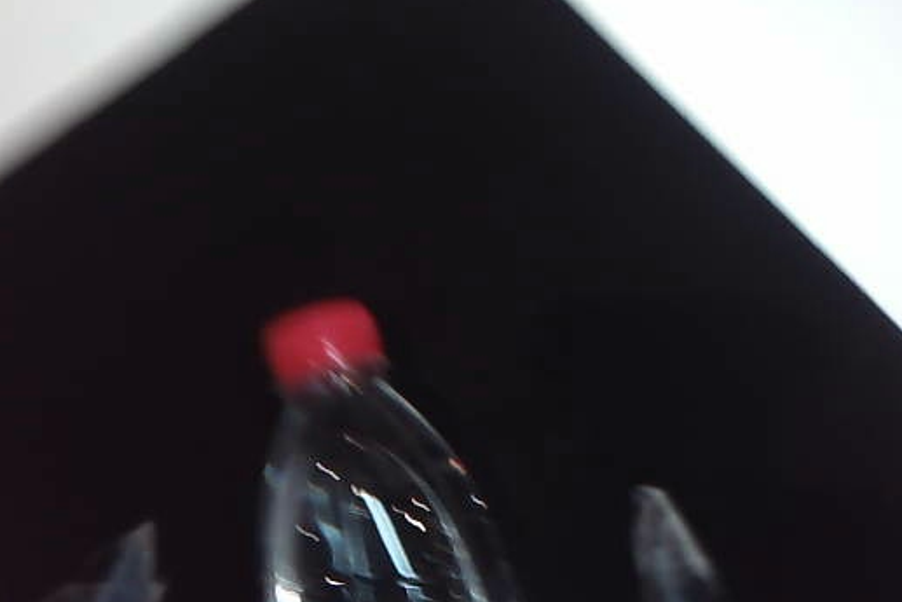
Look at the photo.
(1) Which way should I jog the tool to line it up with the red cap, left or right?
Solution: Left, judging by the image.
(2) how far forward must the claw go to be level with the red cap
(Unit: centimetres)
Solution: I'd say 11.3 cm.
